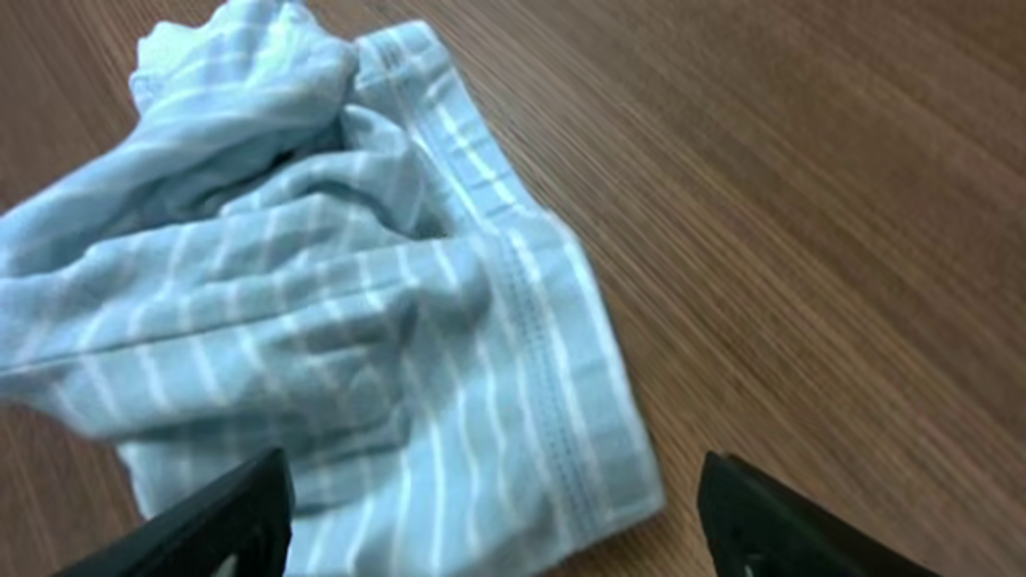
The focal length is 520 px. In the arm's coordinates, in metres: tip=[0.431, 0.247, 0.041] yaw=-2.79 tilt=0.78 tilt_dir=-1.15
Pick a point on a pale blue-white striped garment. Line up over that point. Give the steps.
Pale blue-white striped garment: at (297, 282)
Spot straight below the gripper: (514, 477)
Gap right in the image ≈ -0.050 m
Gap up in the image ≈ 0.043 m
Image right, in the arm's axes = (cos(yaw), sin(yaw)) = (cos(-2.79), sin(-2.79)) = (-0.939, -0.344)
Image up, in the arm's axes = (-sin(yaw), cos(yaw)) = (0.344, -0.939)
Move = gap right × image right + gap up × image up = -0.050 × (-0.939, -0.344) + 0.043 × (0.344, -0.939) = (0.062, -0.023) m
Target = tip + move = (0.431, 0.247) + (0.062, -0.023) = (0.493, 0.224) m
Distance to move = √(0.062² + (-0.023)²) = 0.066 m
Lined up already (within 0.02 m)? 0.066 ≥ 0.02, so no
